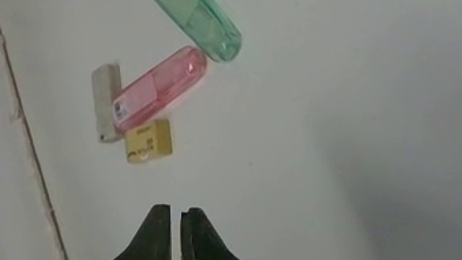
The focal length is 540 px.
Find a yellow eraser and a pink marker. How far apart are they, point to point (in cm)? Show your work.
Yellow eraser: at (149, 143), depth ≈ 33.9 cm
Pink marker: at (179, 72), depth ≈ 32.6 cm
Offset across the image ≈ 4.7 cm
Depth offset = 33.9 - 32.6 = 1.3 cm
Straight-line distance = sqrt(offset across the image^2 + depth offset^2) = sqrt(4.7^2 + 1.3^2) = 4.9 cm
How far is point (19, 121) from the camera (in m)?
0.489
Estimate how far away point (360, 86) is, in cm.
24.6
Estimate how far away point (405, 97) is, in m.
0.230
